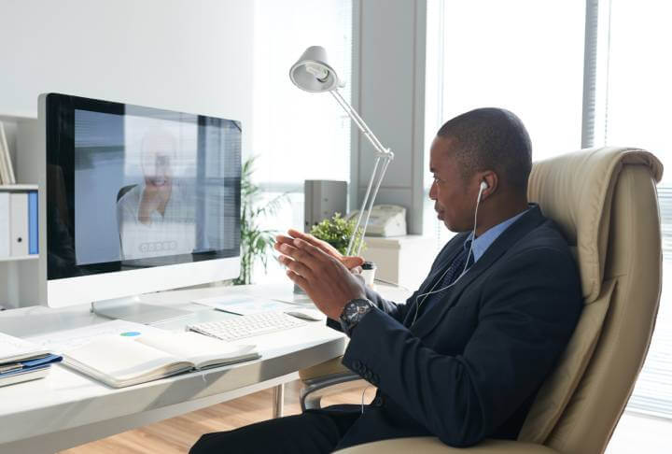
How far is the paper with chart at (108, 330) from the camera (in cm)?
156.5
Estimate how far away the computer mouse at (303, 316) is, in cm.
186.3
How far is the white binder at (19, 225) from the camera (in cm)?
323.8
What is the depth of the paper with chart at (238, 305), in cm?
201.8
